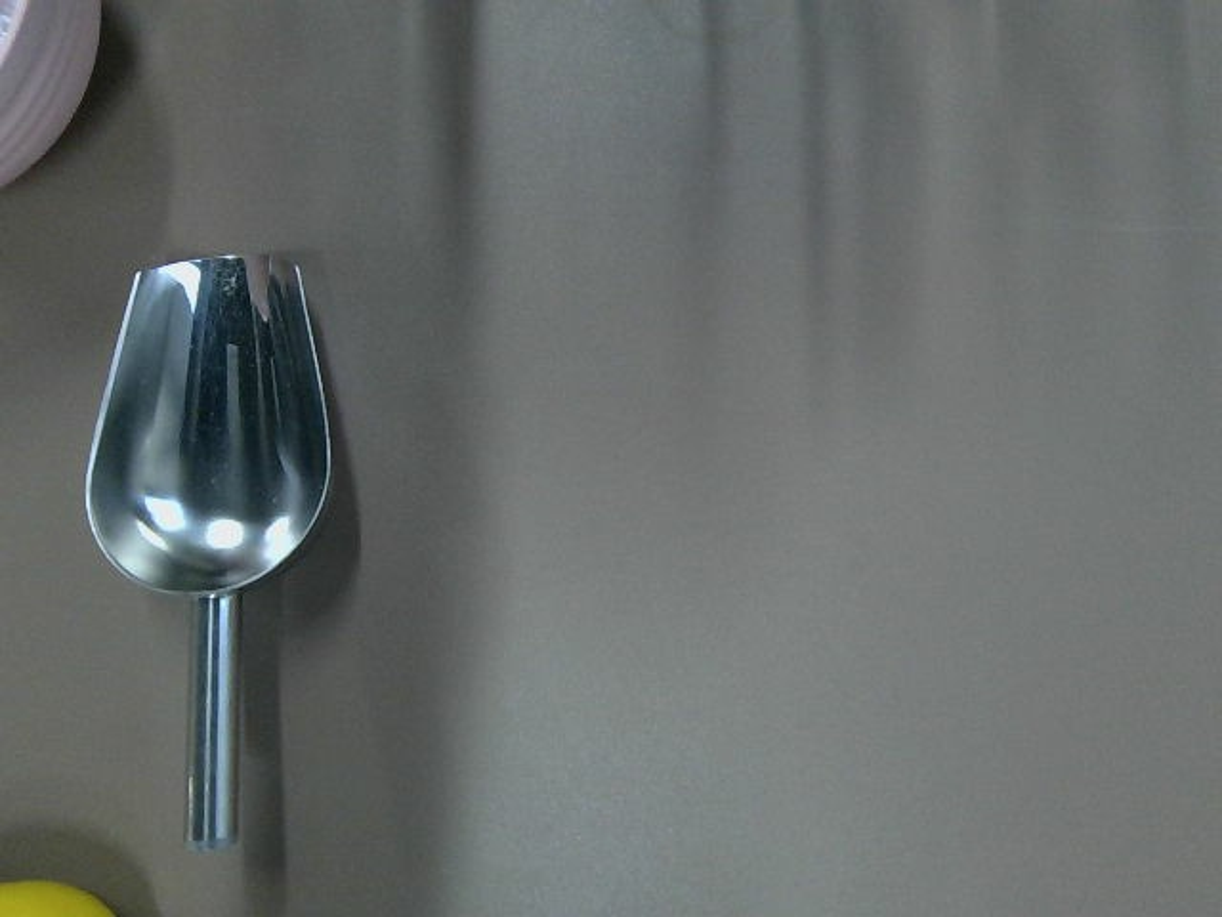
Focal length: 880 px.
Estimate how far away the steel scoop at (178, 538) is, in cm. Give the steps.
Real size ≈ 7.7 cm
Opposite edges: (89, 516), (280, 564)
Size in pixels = √((280 − 89)² + (564 − 516)²) = 197 px
Distance from the camera = focal length × real size ÷ size in pixels = 880 × 7.7 ÷ 197 = 34.4 cm
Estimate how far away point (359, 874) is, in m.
0.39
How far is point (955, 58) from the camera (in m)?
0.39
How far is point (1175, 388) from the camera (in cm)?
38.3
